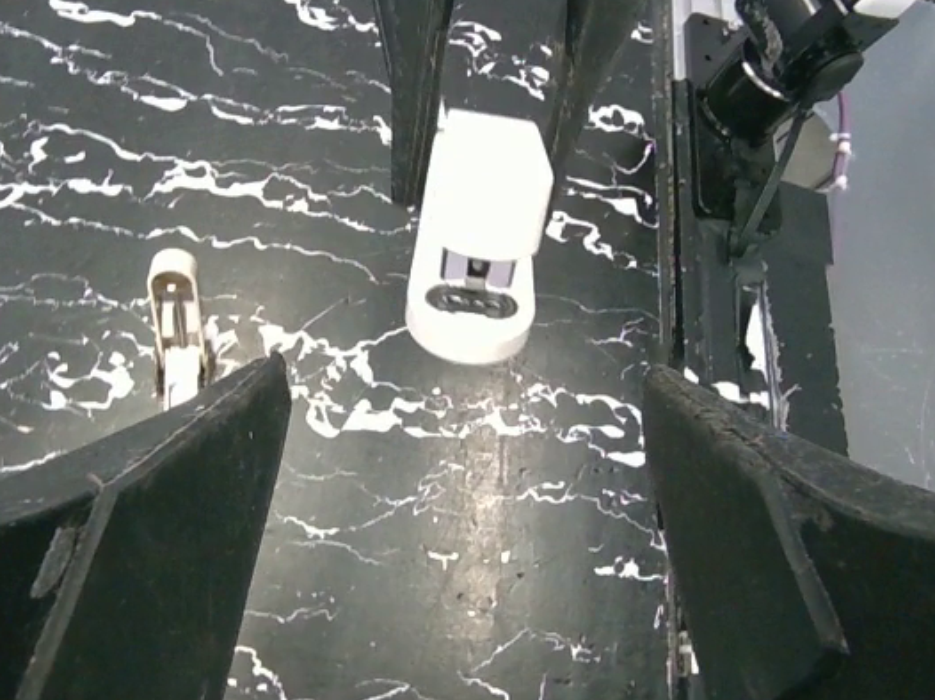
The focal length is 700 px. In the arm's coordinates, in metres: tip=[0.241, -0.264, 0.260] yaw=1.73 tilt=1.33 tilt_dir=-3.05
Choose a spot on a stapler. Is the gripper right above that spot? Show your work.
Stapler: at (479, 237)
Spot straight below the gripper: (460, 382)
Offset right in the picture ~ -0.004 m
Offset up in the picture ~ 0.018 m
Picture right, in the arm's axes = (cos(yaw), sin(yaw)) = (cos(1.73), sin(1.73)) = (-0.159, 0.987)
Picture up, in the arm's axes = (-sin(yaw), cos(yaw)) = (-0.987, -0.159)
Move = offset right * picture right + offset up * picture up = -0.004 * (-0.159, 0.987) + 0.018 * (-0.987, -0.159) = (-0.017, -0.007) m
Target = tip + move = (0.241, -0.264) + (-0.017, -0.007) = (0.224, -0.271) m
Length of the move = sqrt((-0.017)**2 + (-0.007)**2) = 0.018 m
Lined up (within 0.02 m)? 0.018 < 0.02, so yes
